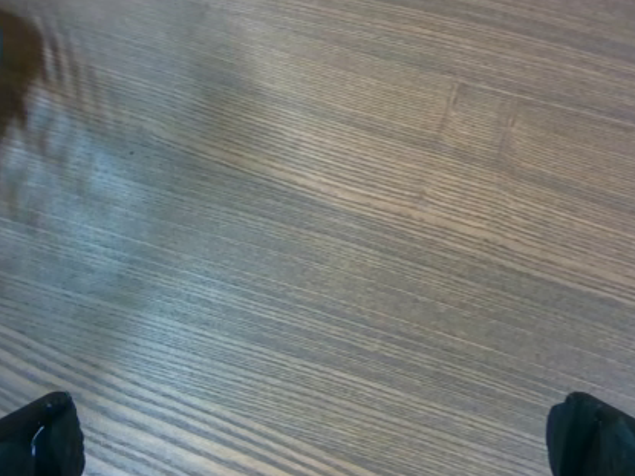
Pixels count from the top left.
What's the range from the camera to pixel (618, 65)? Tell me briefly.
Maybe 30.7 cm.

Looking at this photo, what's the depth of pixel (3, 432)? Tell me briefly.
About 7.6 cm from the camera.

distance from camera to pixel (407, 92)? Answer in a sentence.
Its depth is about 30.0 cm.

In terms of depth, which comes first from the camera: pixel (182, 45) or pixel (216, 259)? Answer in a sentence.
Pixel (216, 259) is closer.

How far away from the viewer does pixel (540, 74) sit? Answer in a sentence.
It's roughly 30.5 cm from the lens.

